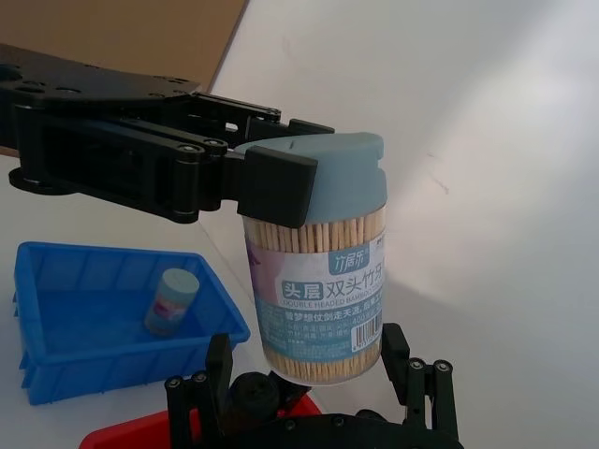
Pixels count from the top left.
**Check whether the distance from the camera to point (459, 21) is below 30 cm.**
no

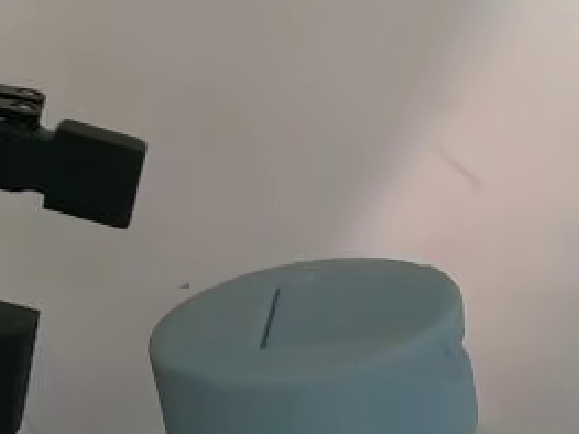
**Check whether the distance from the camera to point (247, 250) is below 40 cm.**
no

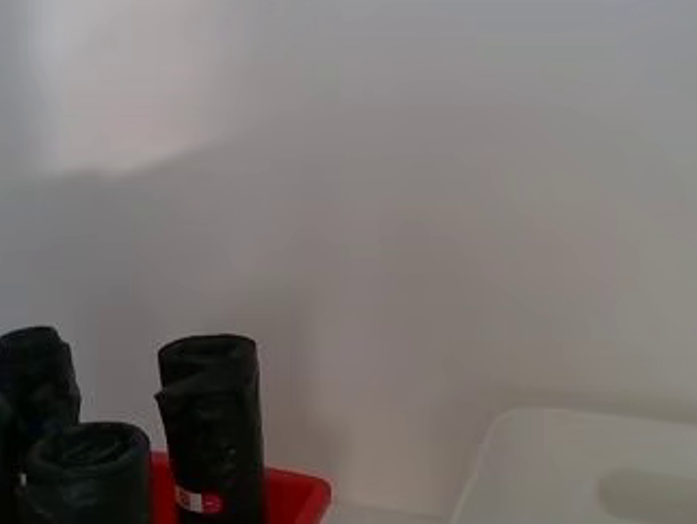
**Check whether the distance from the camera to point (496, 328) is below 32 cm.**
no

